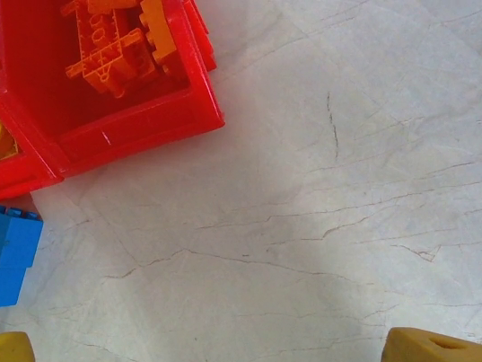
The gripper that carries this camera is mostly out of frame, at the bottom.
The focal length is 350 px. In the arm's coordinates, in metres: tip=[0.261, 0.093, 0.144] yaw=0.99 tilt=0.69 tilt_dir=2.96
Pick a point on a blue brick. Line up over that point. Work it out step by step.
Blue brick: at (6, 237)
Spot straight below the gripper: (273, 308)
Offset right in the image ≈ -0.185 m
Offset up in the image ≈ 0.049 m
Image right, in the arm's axes = (cos(yaw), sin(yaw)) = (cos(0.99), sin(0.99)) = (0.549, 0.836)
Image up, in the arm's axes = (-sin(yaw), cos(yaw)) = (-0.836, 0.549)
Move = offset right × image right + offset up × image up = -0.185 × (0.549, 0.836) + 0.049 × (-0.836, 0.549) = (-0.143, -0.128) m
Goal = tip + move = (0.261, 0.093) + (-0.143, -0.128) = (0.118, -0.035) m
Length of the move = √((-0.143)² + (-0.128)²) = 0.192 m
Lined up before the move (within 0.02 m)? 0.192 ≥ 0.02, so no
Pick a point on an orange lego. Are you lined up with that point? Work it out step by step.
Orange lego: at (117, 65)
Spot straight below the gripper: (273, 308)
Offset right in the image ≈ -0.087 m
Offset up in the image ≈ 0.157 m
Image right, in the arm's axes = (cos(yaw), sin(yaw)) = (cos(0.99), sin(0.99)) = (0.549, 0.836)
Image up, in the arm's axes = (-sin(yaw), cos(yaw)) = (-0.836, 0.549)
Move = offset right × image right + offset up × image up = -0.087 × (0.549, 0.836) + 0.157 × (-0.836, 0.549) = (-0.179, 0.013) m
Goal = tip + move = (0.261, 0.093) + (-0.179, 0.013) = (0.082, 0.106) m
Length of the move = √((-0.179)² + 0.013²) = 0.179 m
Lined up (within 0.02 m)? 0.179 ≥ 0.02, so no
